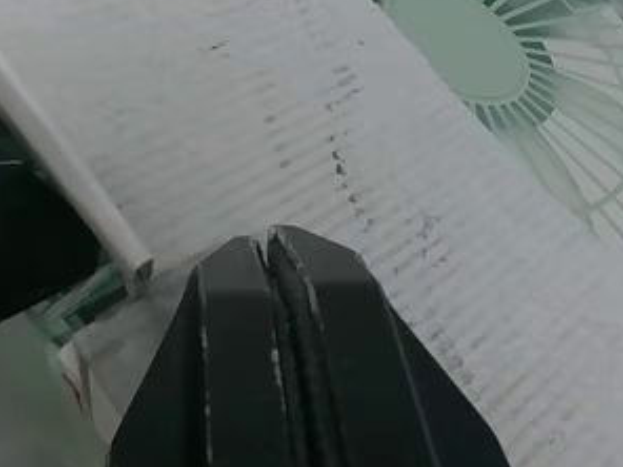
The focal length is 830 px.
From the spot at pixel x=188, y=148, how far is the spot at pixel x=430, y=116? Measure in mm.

43

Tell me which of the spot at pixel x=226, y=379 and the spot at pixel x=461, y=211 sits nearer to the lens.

spot at pixel x=226, y=379

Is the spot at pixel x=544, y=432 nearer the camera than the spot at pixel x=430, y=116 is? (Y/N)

Y

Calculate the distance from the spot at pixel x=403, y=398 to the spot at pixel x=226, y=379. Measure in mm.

15

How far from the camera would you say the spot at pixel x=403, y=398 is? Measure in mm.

69

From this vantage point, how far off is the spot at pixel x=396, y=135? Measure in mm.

125

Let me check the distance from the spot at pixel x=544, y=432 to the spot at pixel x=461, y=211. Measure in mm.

32

